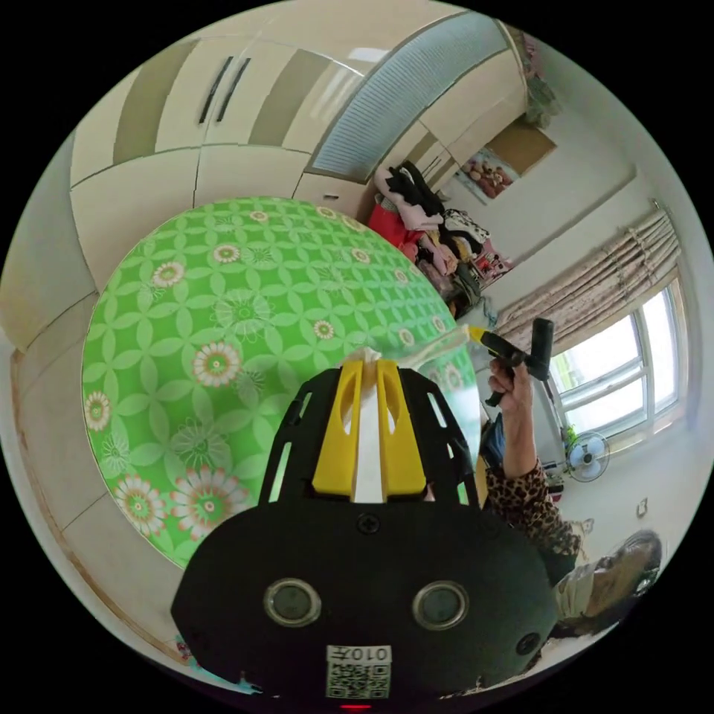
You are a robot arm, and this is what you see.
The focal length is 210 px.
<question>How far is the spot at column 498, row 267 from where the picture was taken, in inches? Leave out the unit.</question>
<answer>62.8</answer>
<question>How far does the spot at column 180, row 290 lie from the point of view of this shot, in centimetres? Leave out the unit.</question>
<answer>29.8</answer>
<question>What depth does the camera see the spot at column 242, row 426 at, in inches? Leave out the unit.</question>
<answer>11.5</answer>
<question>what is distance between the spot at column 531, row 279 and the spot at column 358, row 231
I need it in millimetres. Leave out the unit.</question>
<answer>1715</answer>
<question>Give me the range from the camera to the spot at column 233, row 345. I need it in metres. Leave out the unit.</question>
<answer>0.329</answer>
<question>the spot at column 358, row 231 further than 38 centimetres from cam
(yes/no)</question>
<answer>Yes</answer>
